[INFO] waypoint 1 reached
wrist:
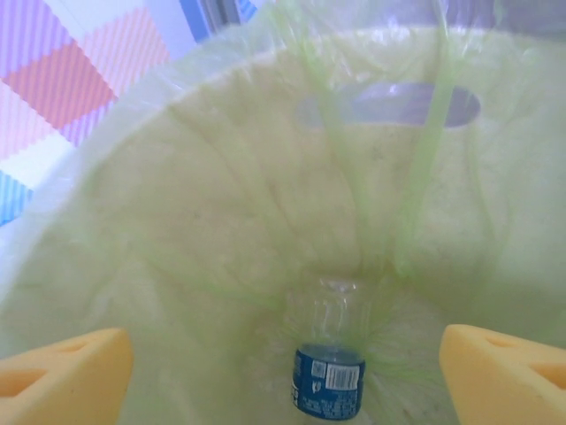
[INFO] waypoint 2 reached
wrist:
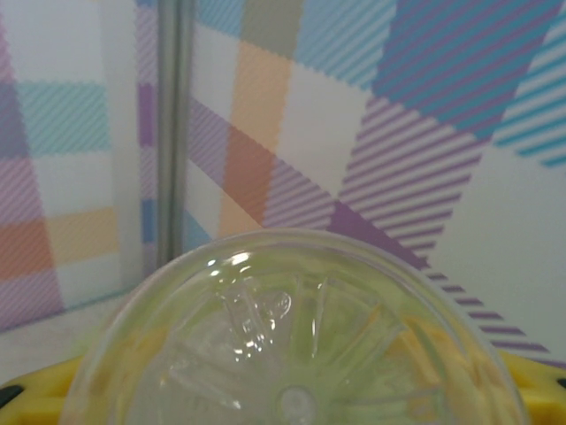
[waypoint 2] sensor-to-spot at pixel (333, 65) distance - 26.3 cm
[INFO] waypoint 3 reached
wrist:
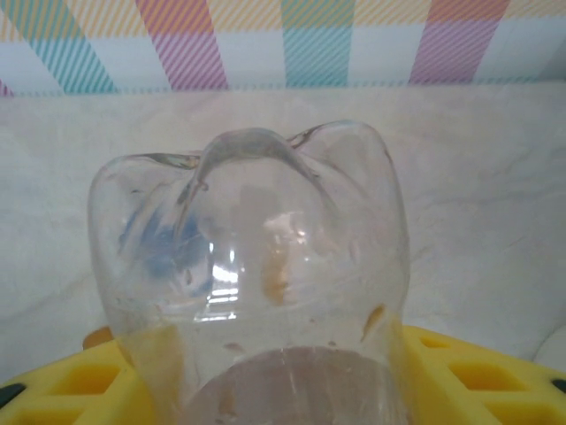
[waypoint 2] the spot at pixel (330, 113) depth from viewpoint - 27.7 cm
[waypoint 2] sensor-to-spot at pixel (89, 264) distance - 53.6 cm
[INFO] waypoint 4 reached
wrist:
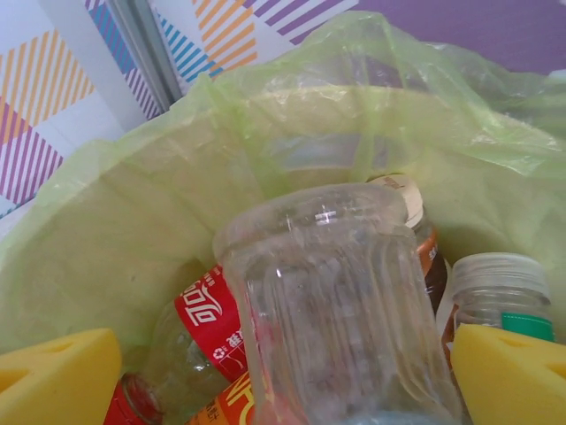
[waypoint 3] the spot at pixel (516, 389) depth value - 6.4 cm
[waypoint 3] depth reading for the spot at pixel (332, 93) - 48.2 cm
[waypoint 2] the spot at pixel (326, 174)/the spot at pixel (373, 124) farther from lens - the spot at pixel (326, 174)
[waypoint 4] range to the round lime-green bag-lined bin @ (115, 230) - 14.9 cm
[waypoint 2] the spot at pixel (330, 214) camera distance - 30.2 cm
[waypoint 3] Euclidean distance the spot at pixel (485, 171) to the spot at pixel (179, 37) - 41.7 cm
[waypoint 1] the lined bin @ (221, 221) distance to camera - 20.6 cm
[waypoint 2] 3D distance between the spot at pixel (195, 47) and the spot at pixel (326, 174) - 25.1 cm
